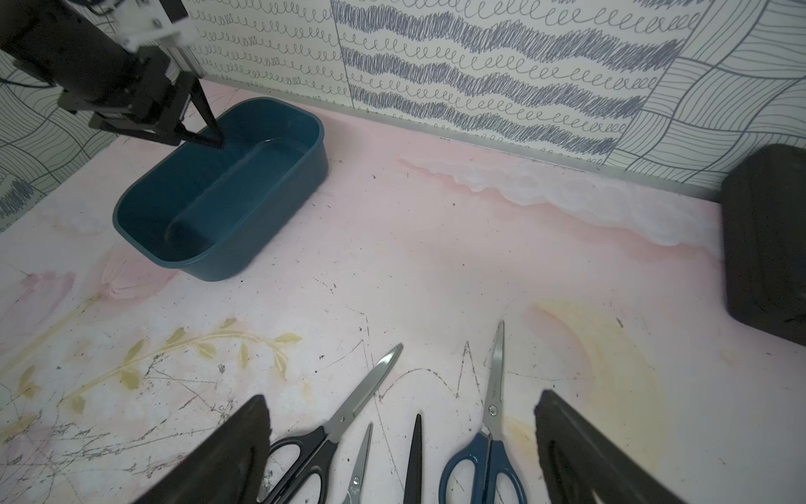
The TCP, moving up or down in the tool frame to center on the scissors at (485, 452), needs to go 16.1 centimeters down.
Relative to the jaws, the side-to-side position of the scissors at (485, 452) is 7.1 centimeters right.
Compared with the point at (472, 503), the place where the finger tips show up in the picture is higher.
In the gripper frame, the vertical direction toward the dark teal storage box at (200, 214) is down.
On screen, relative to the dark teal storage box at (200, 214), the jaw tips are lower.
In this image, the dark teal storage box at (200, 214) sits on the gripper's left.
